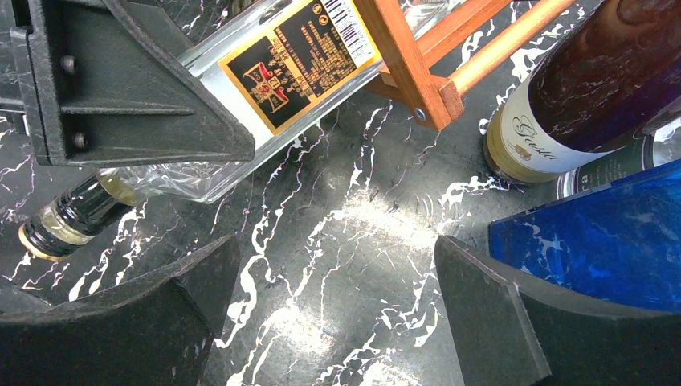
<question>From the camera, how far is the wine rack at <401, 64>? Measure in cm.</question>
<answer>15.3 cm.</answer>
<question>Depth difference? point <194, 30> vs. point <395, 39>. Measure in cm.</question>
<answer>23.0 cm.</answer>
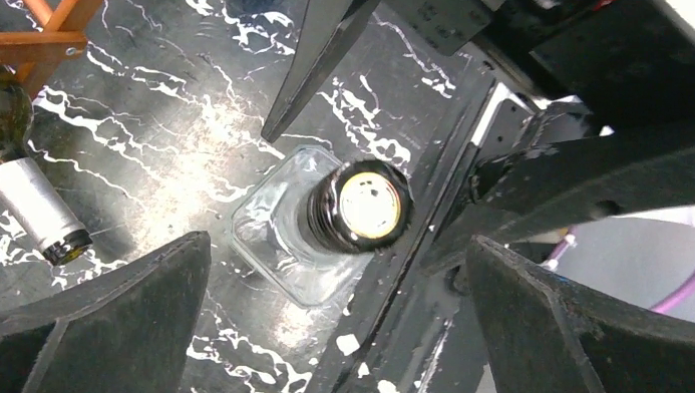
<question>From the camera, how far is point <568, 83>? Measure in cm.</question>
<answer>14.4 cm.</answer>
<question>Depth difference? point <433, 62> vs. point <200, 24>. Measure in cm.</question>
<answer>6.4 cm.</answer>
